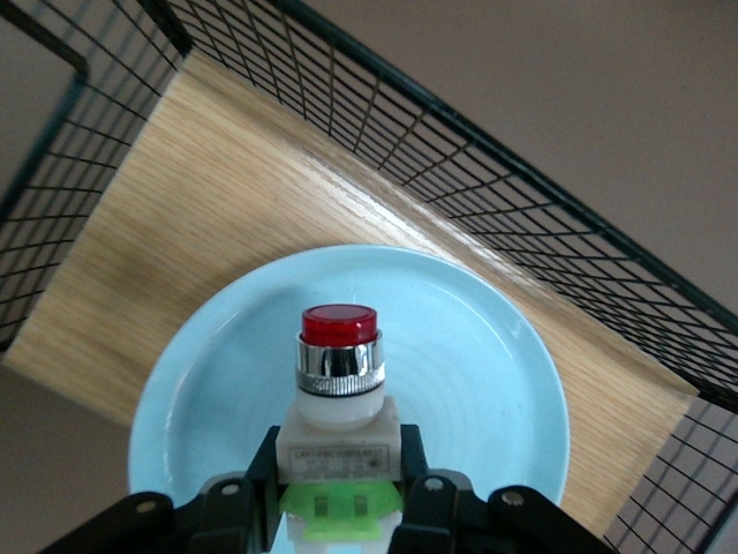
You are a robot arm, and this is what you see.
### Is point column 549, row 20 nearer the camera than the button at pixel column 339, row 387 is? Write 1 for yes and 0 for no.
0

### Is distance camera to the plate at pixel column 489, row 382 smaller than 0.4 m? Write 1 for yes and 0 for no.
1

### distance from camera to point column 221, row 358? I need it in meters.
0.19 m

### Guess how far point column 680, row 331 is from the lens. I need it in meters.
0.17 m

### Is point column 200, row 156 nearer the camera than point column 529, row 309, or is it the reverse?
point column 200, row 156

